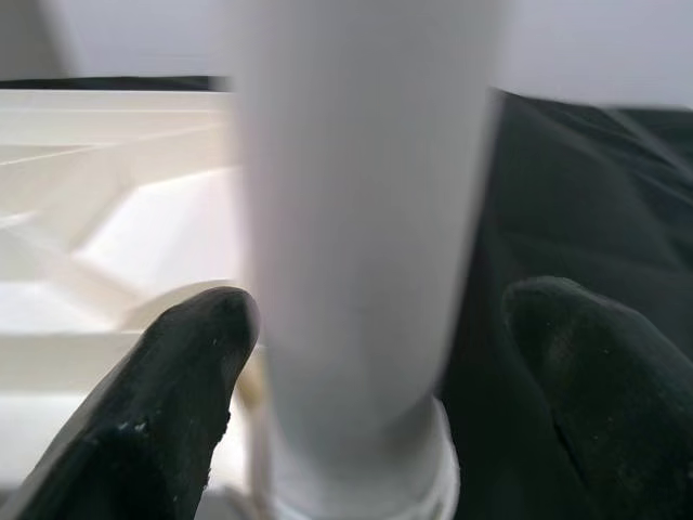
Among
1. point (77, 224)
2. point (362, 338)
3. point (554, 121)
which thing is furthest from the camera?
point (554, 121)

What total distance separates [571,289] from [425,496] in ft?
0.17

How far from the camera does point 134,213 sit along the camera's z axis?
0.926ft

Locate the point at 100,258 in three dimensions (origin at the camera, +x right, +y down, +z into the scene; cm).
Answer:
(-13.5, 0.3, 24.2)

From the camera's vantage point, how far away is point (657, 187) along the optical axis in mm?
329

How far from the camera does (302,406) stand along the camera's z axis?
0.10 metres

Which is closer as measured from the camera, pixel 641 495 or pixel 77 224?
pixel 641 495

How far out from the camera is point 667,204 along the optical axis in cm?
31.2

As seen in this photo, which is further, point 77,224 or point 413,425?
point 77,224

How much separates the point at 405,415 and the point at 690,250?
0.27 meters

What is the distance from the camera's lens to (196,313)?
82mm

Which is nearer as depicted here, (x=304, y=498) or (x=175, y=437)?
(x=175, y=437)

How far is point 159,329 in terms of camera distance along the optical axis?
0.08 m

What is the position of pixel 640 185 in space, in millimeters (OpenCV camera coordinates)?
(223, -51, 330)

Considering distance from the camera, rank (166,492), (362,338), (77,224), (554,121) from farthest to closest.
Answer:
(554,121), (77,224), (362,338), (166,492)

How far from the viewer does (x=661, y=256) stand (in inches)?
10.20

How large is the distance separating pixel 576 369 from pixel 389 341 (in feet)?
0.11

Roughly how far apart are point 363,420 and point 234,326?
0.03 meters

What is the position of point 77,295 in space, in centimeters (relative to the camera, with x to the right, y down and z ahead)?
(-13.1, 2.0, 21.4)

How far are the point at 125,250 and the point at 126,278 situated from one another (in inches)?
1.15

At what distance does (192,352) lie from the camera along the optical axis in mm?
71

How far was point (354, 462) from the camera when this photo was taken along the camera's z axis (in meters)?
0.09

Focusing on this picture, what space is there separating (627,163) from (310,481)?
0.37m
